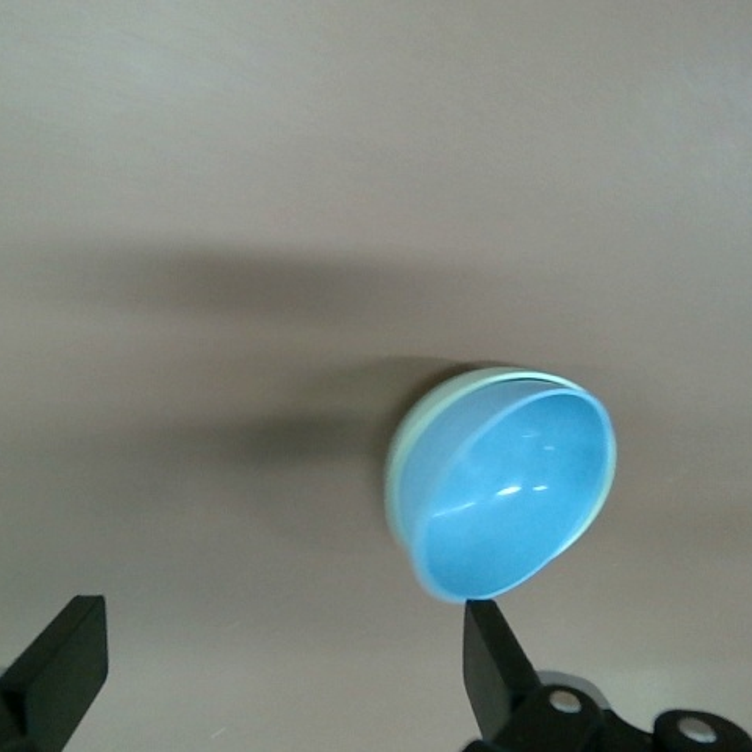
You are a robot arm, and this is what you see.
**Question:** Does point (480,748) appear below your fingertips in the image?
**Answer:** Yes

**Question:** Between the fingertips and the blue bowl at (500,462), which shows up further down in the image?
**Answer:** The fingertips

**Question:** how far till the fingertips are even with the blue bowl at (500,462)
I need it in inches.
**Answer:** ~7.9 inches

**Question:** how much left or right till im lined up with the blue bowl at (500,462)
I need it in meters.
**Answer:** Right 0.115 meters

